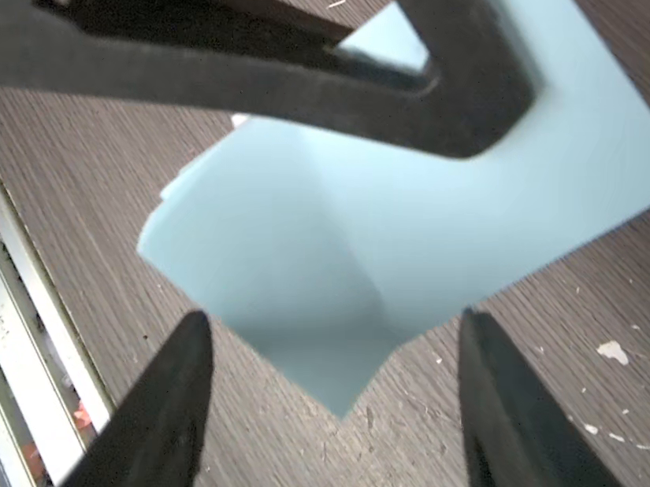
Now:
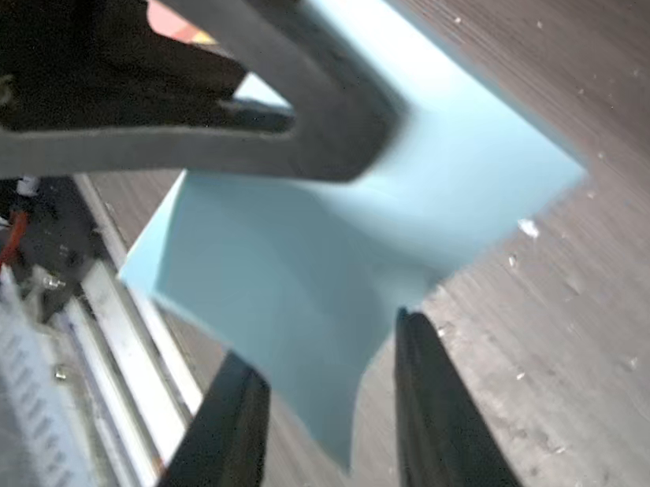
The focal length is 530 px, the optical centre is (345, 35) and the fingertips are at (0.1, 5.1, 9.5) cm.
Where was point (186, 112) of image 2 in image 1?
[290, 52]
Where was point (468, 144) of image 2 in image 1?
[590, 136]
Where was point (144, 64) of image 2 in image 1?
out of view
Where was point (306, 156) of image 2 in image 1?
[432, 121]
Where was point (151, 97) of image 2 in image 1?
[241, 30]
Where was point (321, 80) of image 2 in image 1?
[481, 36]
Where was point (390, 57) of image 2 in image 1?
[540, 26]
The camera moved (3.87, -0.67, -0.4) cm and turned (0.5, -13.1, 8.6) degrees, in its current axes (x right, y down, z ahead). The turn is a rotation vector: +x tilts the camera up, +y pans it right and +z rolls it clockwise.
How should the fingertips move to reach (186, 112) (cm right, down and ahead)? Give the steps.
In image 1: (290, 52)
Lens distortion: small
Without the rotation = (290, 52) rotated by (-0.5, 13.1, -8.6) degrees = (415, 56)
Disparity in x = 415 − 186 = 229 px
Pixels from centre = 415 − 345 = 70 px
Depth = (focal length × move right − pixels from centre × move ahead) / disparity = (530 × 3.87 − 70 × (-0.4)) / 229 = (2051.1 − (-28)) / 229 = 2079.1 / 229 = 9.1 cm
Right of the camera = (x − centre x) × depth / focal length = (186 − 345) × 9.1 / 530 = -2.7 cm
Down from the camera = (y − centre y) × depth / focal length = (112 − 35) × 9.1 / 530 = 1.3 cm
Offset = (right, down, depth) − fingertips = (-2.7, 1.3, 9.1) − (0.1, 5.1, 9.5) = (-2.8, -3.8, -0.4) cm
Between the fingers? no
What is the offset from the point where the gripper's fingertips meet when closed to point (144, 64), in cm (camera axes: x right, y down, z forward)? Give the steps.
In image 1: out of view, so can't triangulate
Estimated depth ≈ 10.7 cm
Right of the camera = (x − centre x) × depth / focal length = (144 − 345) × 10.7 / 530 = -4.1 cm
Down from the camera = (y − centre y) × depth / focal length = (64 − 35) × 10.7 / 530 = 0.6 cm
Offset = (right, down, depth) − fingertips = (-4.1, 0.6, 10.7) − (0.1, 5.1, 9.5) = (-4.2, -4.5, 1.2) cm
Between the fingers? no
